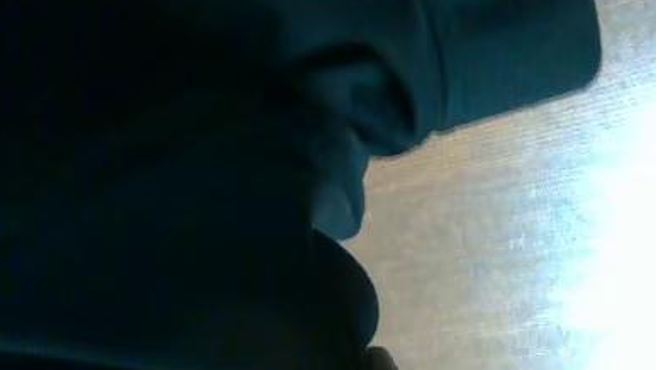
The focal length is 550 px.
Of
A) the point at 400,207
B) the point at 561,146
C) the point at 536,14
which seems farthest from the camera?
the point at 400,207

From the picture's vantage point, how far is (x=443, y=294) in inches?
10.66

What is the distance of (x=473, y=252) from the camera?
0.26m

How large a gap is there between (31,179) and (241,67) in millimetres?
103

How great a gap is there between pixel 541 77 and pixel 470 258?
91 mm

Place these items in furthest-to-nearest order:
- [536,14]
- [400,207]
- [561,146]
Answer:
[400,207] → [561,146] → [536,14]

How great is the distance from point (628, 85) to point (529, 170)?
0.173 feet

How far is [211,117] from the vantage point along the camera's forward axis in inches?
9.14

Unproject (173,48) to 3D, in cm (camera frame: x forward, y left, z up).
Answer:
(23.6, 6.6, 5.9)

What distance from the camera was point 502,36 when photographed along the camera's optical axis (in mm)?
217

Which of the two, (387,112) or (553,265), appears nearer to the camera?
(387,112)

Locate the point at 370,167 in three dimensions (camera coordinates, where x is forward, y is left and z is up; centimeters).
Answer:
(25.5, -2.0, 0.8)

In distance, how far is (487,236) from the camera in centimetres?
25.7

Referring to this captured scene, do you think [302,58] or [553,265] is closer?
[302,58]

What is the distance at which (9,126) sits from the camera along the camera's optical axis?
0.24 m

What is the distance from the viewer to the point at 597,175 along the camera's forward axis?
23.9 centimetres

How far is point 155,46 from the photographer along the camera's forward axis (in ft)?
0.78

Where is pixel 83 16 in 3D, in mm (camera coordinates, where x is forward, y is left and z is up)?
(238, 106, 73)

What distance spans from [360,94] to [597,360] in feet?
0.58

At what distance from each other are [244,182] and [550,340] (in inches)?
6.67

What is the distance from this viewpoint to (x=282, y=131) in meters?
0.23

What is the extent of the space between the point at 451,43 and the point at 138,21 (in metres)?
0.13

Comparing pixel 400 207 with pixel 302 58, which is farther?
pixel 400 207
